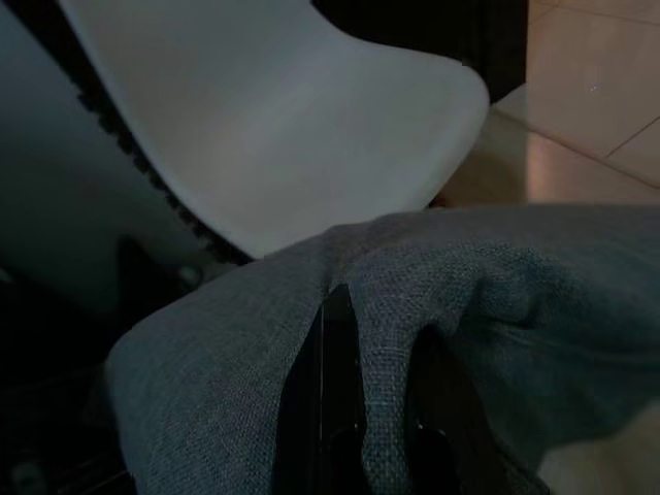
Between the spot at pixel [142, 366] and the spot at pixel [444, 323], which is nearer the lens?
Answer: spot at pixel [444, 323]
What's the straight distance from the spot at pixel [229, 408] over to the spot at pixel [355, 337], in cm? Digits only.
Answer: 4.0
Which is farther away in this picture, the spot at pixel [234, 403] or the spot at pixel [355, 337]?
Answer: spot at pixel [234, 403]
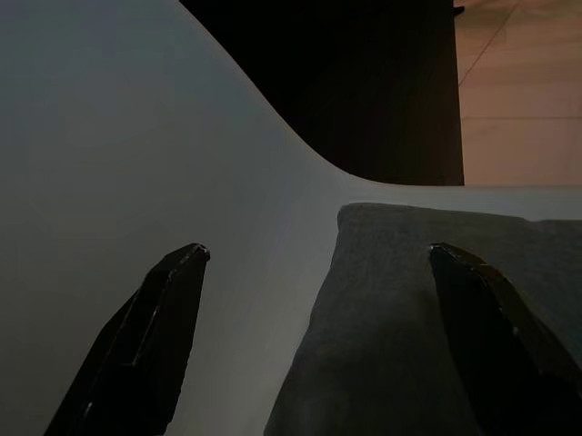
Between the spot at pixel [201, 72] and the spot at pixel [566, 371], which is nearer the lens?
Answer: spot at pixel [566, 371]
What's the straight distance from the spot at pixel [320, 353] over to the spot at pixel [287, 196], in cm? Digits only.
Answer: 16.1
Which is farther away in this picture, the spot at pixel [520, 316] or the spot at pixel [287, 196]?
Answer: spot at pixel [287, 196]
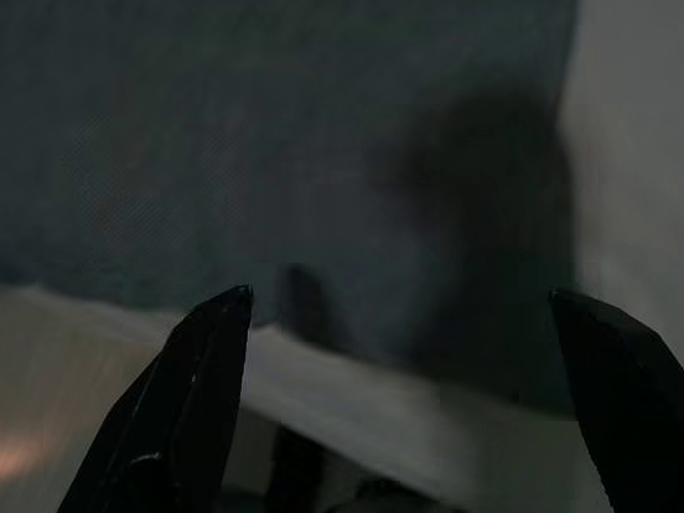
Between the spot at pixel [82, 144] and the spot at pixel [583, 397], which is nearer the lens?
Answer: spot at pixel [583, 397]
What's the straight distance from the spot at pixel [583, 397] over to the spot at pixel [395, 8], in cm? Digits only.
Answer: 11.3
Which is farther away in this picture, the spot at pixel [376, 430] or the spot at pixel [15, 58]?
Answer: spot at pixel [376, 430]
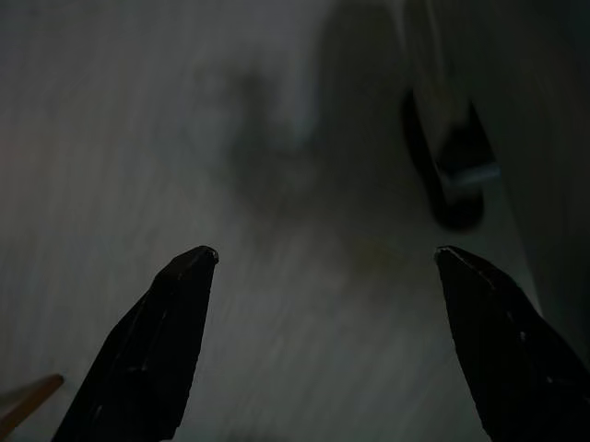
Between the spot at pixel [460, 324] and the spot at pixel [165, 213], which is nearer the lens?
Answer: spot at pixel [460, 324]
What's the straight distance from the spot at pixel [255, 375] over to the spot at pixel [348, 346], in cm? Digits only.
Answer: 14.1
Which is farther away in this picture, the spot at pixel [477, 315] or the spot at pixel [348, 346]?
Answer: spot at pixel [348, 346]
